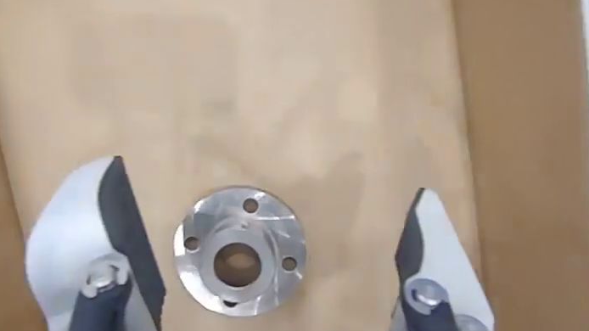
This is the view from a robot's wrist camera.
- i wonder if the round silver flange is wider than 100mm
A: Yes B: No
- B
- i need the depth for the round silver flange
A: 95mm B: 175mm
- B
